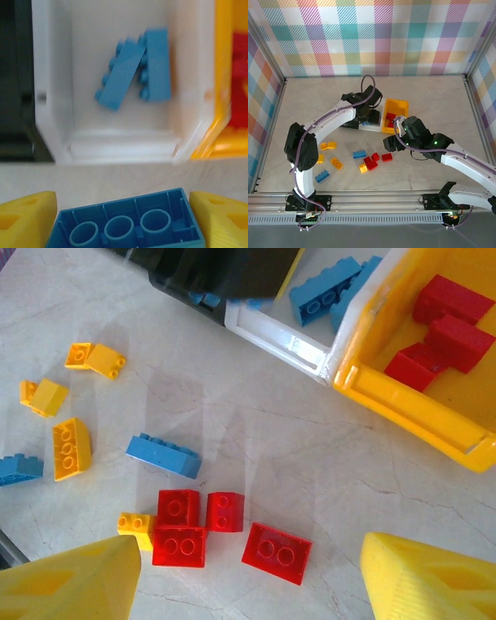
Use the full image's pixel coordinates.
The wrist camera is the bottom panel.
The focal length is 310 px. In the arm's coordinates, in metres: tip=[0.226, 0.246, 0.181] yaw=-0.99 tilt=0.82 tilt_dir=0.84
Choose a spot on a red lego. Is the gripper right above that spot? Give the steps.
Red lego: at (274, 553)
Spot straight below the gripper: (302, 543)
Offset right in the picture ≈ -0.021 m
Offset up in the picture ≈ -0.007 m
Picture right, in the arm's axes = (cos(yaw), sin(yaw)) = (cos(-0.99), sin(-0.99)) = (0.549, -0.836)
Picture up, in the arm's axes = (-sin(yaw), cos(yaw)) = (0.836, 0.549)
Move = offset right × picture right + offset up × picture up = -0.021 × (0.549, -0.836) + (-0.007) × (0.836, 0.549) = (-0.017, 0.014) m
Goal = tip + move = (0.226, 0.246) + (-0.017, 0.014) = (0.209, 0.260) m
Distance to move = √((-0.017)² + 0.014²) = 0.022 m
Lined up (within 0.02 m)? 0.022 ≥ 0.02, so no
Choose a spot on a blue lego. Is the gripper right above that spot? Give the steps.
Blue lego: at (163, 455)
Spot straight below the gripper: (302, 543)
Offset right in the picture ≈ -0.117 m
Offset up in the picture ≈ 0.075 m
Picture right, in the arm's axes = (cos(yaw), sin(yaw)) = (cos(-0.99), sin(-0.99)) = (0.549, -0.836)
Picture up, in the arm's axes = (-sin(yaw), cos(yaw)) = (0.836, 0.549)
Move = offset right × picture right + offset up × picture up = -0.117 × (0.549, -0.836) + 0.075 × (0.836, 0.549) = (-0.002, 0.139) m
Goal = tip + move = (0.226, 0.246) + (-0.002, 0.139) = (0.224, 0.385) m
Distance to move = √((-0.002)² + 0.139²) = 0.139 m
Lined up (within 0.02 m)? 0.139 ≥ 0.02, so no
